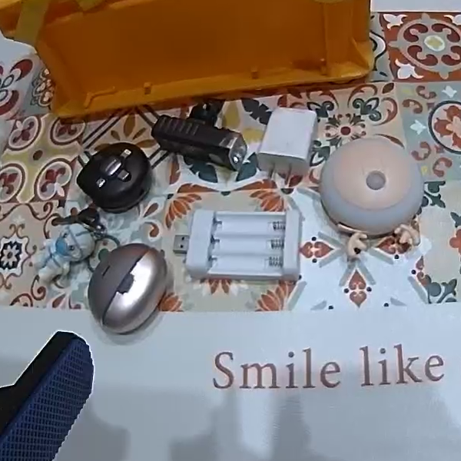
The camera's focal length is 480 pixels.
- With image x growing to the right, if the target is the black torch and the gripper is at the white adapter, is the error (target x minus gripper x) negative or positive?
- negative
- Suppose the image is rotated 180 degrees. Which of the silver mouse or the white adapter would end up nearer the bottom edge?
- the white adapter
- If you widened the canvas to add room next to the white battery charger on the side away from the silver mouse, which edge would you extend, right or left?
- right
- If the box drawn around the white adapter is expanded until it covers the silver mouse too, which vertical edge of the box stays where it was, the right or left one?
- right
